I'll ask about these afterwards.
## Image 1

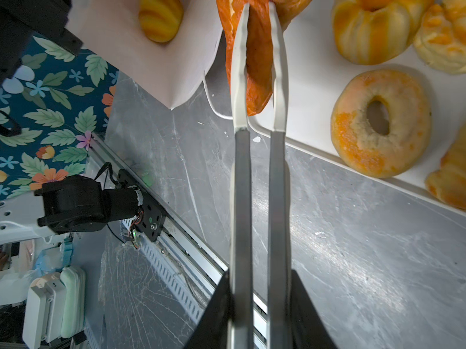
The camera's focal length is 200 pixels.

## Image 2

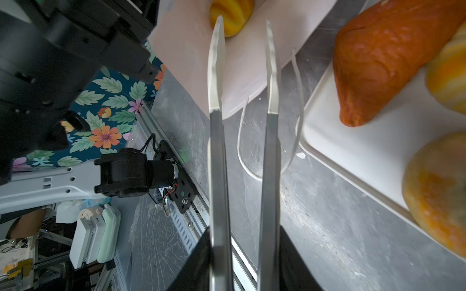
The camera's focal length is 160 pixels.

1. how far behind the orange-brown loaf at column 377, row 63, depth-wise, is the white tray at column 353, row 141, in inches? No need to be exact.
2 in
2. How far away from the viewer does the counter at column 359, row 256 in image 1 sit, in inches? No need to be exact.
8 in
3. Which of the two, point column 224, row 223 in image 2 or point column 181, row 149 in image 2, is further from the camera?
Point column 181, row 149 in image 2
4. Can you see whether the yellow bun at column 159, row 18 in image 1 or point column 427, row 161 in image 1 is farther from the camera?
The yellow bun at column 159, row 18 in image 1
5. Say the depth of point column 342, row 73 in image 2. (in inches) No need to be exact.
7 in
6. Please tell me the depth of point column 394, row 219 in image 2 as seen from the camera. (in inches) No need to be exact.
7 in
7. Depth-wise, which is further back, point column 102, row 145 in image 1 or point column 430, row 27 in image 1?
Point column 102, row 145 in image 1
